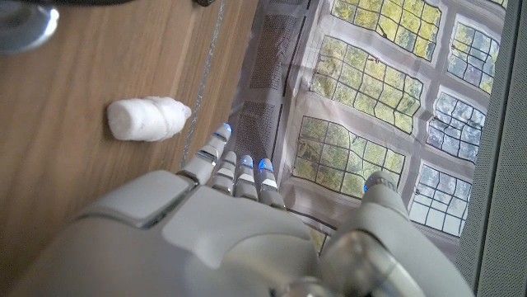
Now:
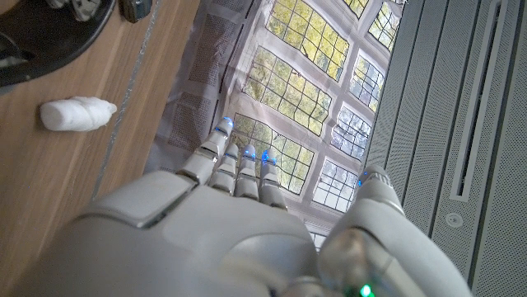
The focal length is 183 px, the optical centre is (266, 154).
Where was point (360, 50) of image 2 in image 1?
[458, 16]
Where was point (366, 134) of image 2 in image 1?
[480, 125]
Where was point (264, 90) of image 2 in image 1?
[336, 85]
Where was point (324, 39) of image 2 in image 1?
[405, 11]
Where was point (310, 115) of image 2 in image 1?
[396, 109]
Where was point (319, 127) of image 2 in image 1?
[408, 122]
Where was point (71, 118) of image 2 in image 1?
[142, 121]
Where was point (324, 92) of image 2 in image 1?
[412, 78]
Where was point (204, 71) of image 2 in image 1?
[266, 75]
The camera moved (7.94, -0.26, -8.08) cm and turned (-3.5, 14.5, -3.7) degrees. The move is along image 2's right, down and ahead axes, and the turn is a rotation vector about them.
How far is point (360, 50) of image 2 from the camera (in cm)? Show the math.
Same point in image 1: (458, 16)
Lens distortion: small, but non-square pixels can throw off triangulation
Depth ≈ 78.8 cm
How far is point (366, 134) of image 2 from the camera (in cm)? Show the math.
Same point in image 1: (480, 125)
Lens distortion: small
With the camera's turn undone = (480, 125) rotated by (3.5, -14.5, 3.7) degrees = (396, 131)
Shift in x = 396 − 366 = 30 px
Pixels from centre = 396 − 266 = 130 px
Depth = (focal length × move right − pixels from centre × move ahead) ÷ shift = (183 × 7.94 − 130 × (-8.08)) ÷ 30 = (1453.02 − (-1050.4)) ÷ 30 = 2503.42 ÷ 30 = 83.4 cm
